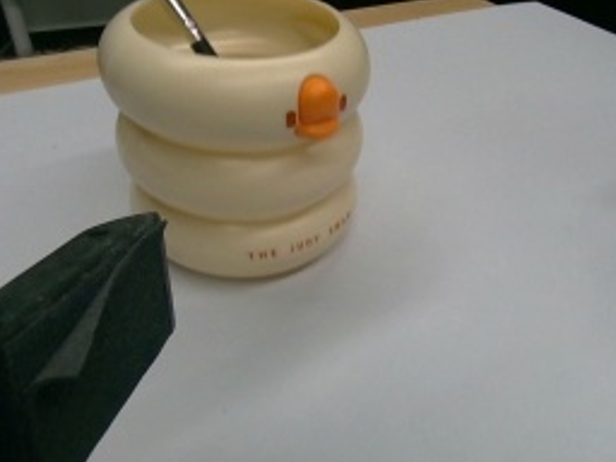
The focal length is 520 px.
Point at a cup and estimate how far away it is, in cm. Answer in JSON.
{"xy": [239, 126], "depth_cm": 17.4}
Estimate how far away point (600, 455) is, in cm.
18.4
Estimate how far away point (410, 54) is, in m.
0.443
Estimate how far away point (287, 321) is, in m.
0.213
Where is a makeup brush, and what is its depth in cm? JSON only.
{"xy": [172, 1], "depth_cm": 19.6}
